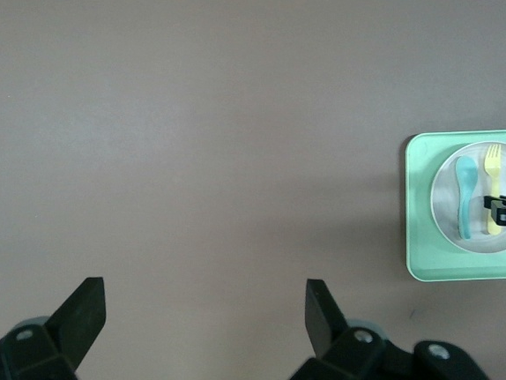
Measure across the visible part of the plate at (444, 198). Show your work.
True span ~ 18.5 cm
Opposite edges: (468, 145), (468, 250)
Span in pixels = 250 - 145 = 105 px
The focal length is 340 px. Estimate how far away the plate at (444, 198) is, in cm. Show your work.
Distance = focal length * true span / span in pixels = 340 * 18.5 / 105 = 59.9 cm
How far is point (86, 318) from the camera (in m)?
0.13
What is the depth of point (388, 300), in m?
0.62
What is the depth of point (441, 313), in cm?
62.1
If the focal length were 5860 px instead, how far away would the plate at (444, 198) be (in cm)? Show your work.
Distance = focal length * true span / span in pixels = 5860 * 18.5 / 105 = 1032.5 cm
